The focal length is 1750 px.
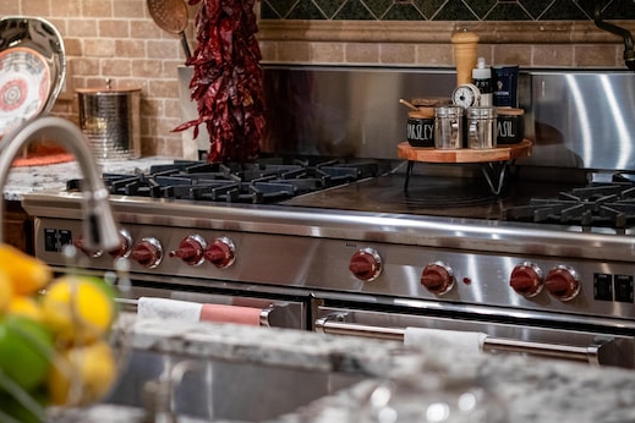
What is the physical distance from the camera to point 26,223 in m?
5.11

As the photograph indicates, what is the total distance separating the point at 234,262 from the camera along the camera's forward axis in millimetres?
4600

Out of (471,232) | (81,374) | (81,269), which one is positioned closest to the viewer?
(81,374)

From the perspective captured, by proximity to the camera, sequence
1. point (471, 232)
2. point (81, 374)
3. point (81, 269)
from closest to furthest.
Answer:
1. point (81, 374)
2. point (471, 232)
3. point (81, 269)

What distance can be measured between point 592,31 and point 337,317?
1296 millimetres

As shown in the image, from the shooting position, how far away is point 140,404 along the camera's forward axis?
9.34 feet

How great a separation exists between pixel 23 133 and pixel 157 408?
37cm

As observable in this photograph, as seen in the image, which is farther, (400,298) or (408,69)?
(408,69)

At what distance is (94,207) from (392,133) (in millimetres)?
3374

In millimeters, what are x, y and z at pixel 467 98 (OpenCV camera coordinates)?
(414, -311, 4825)

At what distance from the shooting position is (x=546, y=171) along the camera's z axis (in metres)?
5.15

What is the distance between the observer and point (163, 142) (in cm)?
607

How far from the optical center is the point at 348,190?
195 inches

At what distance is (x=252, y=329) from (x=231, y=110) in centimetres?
273

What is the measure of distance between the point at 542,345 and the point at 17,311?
2.27 m

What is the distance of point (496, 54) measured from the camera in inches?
207

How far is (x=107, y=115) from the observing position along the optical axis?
584 cm

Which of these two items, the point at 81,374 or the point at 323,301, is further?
the point at 323,301

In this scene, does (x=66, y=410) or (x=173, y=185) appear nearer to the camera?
(x=66, y=410)

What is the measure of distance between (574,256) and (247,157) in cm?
170

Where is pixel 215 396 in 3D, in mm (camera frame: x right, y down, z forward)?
(-159, 290, 2743)

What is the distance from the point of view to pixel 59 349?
6.37ft

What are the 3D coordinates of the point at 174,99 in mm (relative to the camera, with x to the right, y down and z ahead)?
(-492, -385, 6009)
